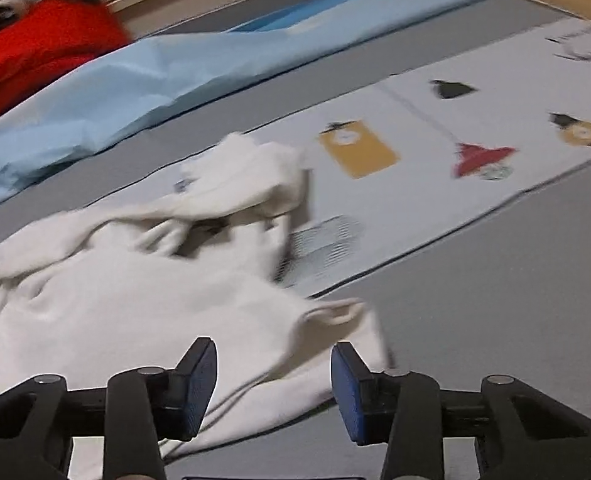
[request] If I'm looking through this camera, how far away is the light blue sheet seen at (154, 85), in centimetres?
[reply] approx. 73cm
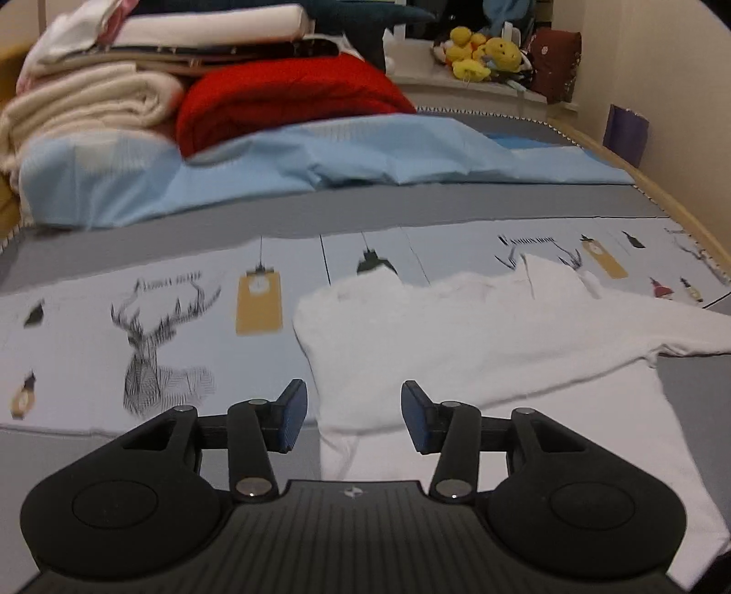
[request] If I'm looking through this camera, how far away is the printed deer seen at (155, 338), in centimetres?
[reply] approx. 39cm
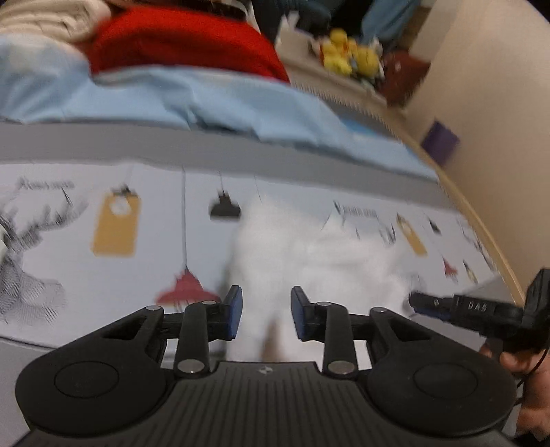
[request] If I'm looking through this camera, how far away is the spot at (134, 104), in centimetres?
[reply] approx. 49cm
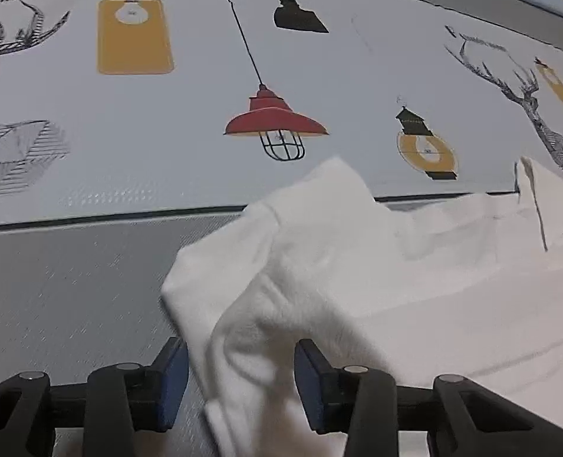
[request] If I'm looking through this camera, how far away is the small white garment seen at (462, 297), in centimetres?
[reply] approx. 26cm
